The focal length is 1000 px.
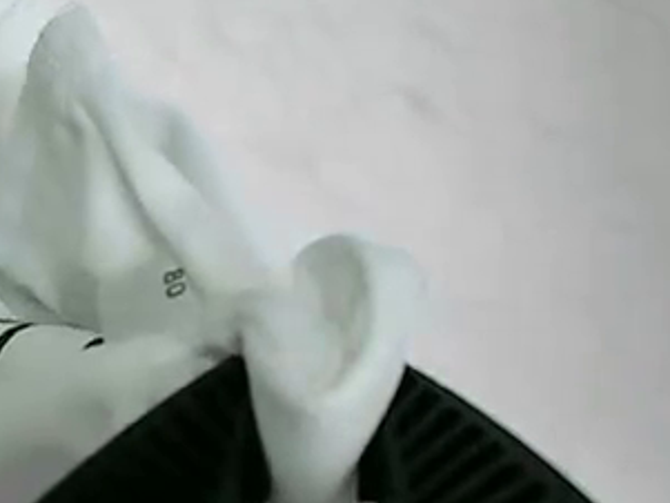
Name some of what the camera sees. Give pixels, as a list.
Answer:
- white shirt (3, 270)

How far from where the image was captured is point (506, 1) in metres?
0.254

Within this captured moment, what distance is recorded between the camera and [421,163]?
0.264 meters

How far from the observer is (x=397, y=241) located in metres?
0.268

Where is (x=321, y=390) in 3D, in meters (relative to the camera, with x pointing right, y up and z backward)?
(-0.002, -0.017, -0.121)

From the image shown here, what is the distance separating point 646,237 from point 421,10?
0.083 m

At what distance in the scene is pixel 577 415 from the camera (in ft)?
0.880

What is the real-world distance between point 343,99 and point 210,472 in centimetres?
17.0

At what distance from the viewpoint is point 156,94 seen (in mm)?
271

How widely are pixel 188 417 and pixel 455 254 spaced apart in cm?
15.8

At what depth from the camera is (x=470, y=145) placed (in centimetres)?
26.1

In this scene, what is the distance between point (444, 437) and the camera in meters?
0.116

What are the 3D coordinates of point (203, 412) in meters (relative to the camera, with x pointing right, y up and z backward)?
(-0.015, -0.019, -0.117)

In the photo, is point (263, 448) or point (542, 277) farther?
point (542, 277)

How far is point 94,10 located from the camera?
0.270 m
